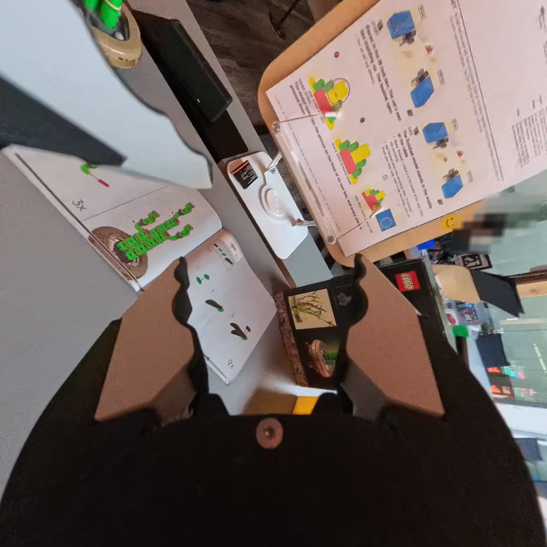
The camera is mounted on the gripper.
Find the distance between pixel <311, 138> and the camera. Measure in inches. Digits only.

13.7

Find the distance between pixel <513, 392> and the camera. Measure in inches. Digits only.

175.6

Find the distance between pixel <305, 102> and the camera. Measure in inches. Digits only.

13.0

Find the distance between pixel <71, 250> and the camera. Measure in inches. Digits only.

9.8

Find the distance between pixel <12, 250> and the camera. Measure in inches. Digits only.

8.5

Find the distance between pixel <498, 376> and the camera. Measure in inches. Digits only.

176.1

